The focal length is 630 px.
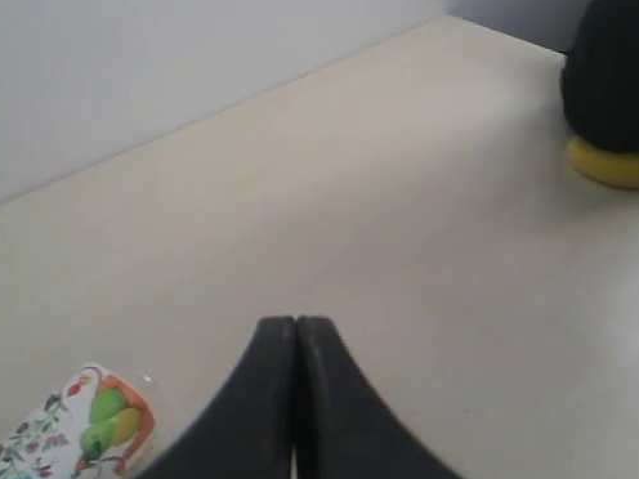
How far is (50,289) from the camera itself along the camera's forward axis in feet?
1.86

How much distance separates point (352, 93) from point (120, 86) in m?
0.29

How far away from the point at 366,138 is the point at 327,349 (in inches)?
24.96

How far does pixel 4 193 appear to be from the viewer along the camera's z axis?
2.171ft

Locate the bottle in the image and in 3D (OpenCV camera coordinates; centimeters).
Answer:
(47, 456), at (-15.8, 12.5, 37.5)

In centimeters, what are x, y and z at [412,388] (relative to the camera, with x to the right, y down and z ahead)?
(6.7, 10.6, 47.0)

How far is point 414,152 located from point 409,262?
17.3 centimetres

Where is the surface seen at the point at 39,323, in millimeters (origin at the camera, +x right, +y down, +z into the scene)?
(-237, 71, 537)

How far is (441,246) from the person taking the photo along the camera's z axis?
57.9 centimetres

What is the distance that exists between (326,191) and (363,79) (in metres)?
0.25

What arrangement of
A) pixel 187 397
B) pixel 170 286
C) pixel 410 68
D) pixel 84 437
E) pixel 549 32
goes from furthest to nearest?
1. pixel 549 32
2. pixel 410 68
3. pixel 170 286
4. pixel 187 397
5. pixel 84 437

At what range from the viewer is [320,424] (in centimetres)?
8.4

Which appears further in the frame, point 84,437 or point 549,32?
point 549,32

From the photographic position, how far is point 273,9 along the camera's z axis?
0.75 m

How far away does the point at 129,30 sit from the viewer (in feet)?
2.13

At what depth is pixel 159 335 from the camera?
520 millimetres

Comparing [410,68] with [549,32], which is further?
[549,32]

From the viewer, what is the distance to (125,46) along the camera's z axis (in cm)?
65.7
